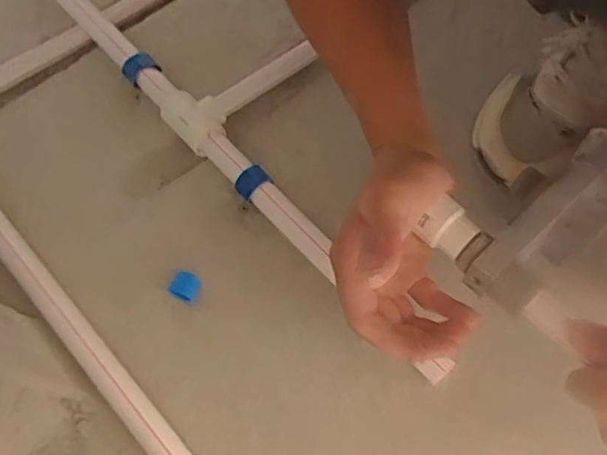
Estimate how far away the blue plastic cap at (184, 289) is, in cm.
50.2
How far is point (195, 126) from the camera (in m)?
0.539
